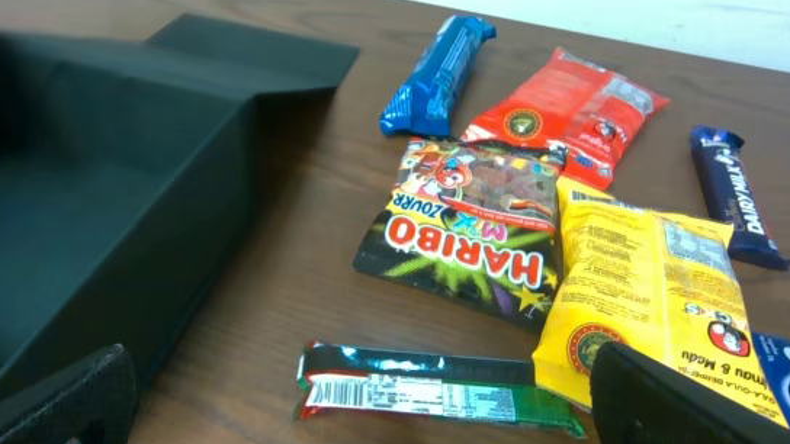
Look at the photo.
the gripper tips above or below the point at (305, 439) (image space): above
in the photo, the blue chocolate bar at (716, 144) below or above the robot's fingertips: above
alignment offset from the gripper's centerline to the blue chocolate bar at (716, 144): right by 29 cm, down by 4 cm
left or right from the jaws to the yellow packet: right
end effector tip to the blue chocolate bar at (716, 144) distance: 41 cm
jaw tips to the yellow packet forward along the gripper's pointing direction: 13 cm
